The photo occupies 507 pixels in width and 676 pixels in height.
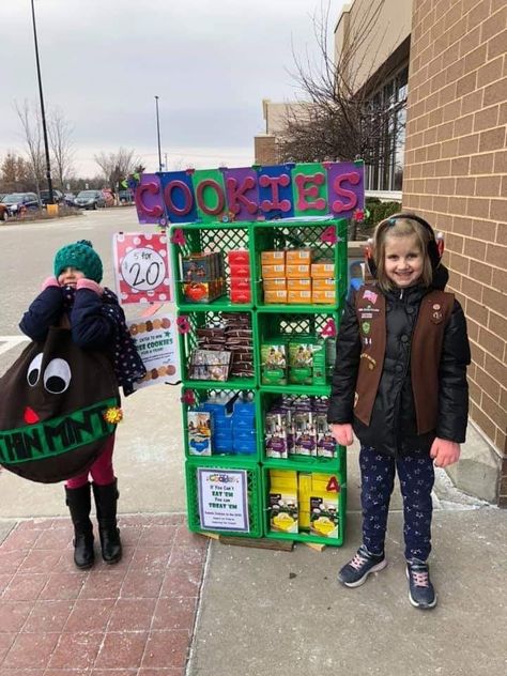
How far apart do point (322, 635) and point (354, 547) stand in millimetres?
675

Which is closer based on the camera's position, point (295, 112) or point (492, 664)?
point (492, 664)

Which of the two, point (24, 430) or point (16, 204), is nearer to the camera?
point (24, 430)

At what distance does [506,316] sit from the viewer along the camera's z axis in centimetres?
327

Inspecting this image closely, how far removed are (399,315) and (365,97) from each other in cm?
1284

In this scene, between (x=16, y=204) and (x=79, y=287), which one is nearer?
(x=79, y=287)

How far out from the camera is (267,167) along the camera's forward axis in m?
2.78

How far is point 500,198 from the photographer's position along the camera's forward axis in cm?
328

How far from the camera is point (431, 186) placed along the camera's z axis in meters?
4.63

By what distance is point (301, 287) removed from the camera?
2.92 meters

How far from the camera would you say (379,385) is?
2.55 m

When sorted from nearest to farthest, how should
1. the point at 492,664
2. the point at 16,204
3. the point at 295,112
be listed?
the point at 492,664, the point at 295,112, the point at 16,204

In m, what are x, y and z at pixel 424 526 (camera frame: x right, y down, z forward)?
(0.81, 0.90, 2.73)

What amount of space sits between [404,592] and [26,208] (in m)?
41.6

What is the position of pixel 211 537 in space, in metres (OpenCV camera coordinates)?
(-0.24, 1.15, 3.29)

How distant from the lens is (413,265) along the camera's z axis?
2445 mm

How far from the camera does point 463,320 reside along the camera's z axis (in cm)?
245

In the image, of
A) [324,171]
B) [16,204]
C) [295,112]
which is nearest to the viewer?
[324,171]

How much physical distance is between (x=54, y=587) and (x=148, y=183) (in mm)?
2126

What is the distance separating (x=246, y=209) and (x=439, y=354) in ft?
3.88

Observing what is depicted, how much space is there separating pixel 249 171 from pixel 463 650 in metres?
2.36

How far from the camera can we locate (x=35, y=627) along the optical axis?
2654mm

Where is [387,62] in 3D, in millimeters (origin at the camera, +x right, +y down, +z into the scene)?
(2864, -5876, 12203)
